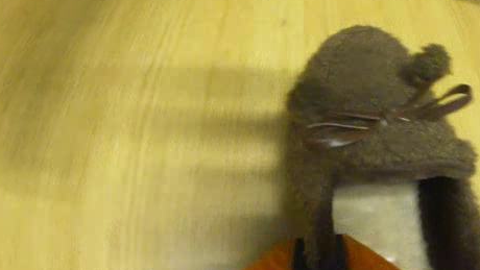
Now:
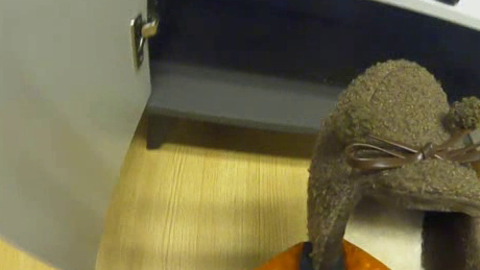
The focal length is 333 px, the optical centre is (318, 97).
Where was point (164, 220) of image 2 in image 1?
[154, 53]
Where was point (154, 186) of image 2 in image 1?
[148, 5]
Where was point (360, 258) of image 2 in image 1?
on the gripper
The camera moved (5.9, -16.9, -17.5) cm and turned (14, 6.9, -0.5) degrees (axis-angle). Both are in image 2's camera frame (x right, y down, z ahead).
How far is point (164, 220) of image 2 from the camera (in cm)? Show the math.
Match in image 1: (154, 53)
Lens distortion: too large to triangulate
Depth ~ 37.8 cm
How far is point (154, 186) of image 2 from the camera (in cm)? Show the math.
Match in image 1: (148, 5)
Lens distortion: too large to triangulate
Depth ~ 40.9 cm
